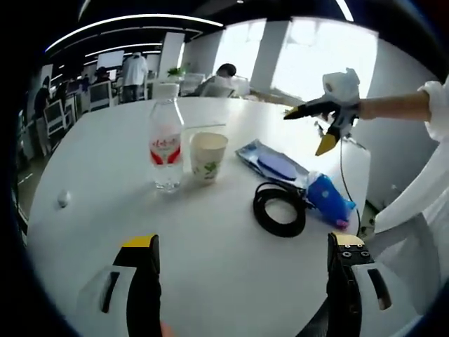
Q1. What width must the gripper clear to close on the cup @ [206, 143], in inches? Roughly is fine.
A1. 2 inches

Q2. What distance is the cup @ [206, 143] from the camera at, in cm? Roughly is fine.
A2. 28 centimetres

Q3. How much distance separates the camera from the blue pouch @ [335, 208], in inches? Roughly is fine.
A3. 10 inches

